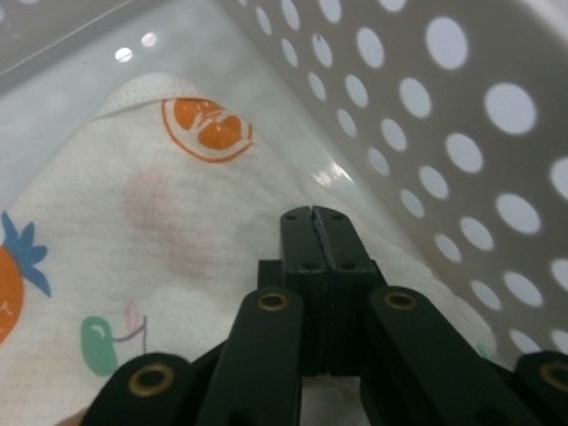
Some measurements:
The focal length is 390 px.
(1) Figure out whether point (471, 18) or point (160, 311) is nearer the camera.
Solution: point (471, 18)
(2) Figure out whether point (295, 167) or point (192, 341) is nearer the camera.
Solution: point (192, 341)
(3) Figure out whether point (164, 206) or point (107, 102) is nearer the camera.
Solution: point (164, 206)
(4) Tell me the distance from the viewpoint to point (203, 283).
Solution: 10.6cm
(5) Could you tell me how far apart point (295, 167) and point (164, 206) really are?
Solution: 4.2cm
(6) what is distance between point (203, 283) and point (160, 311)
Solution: 1.3cm
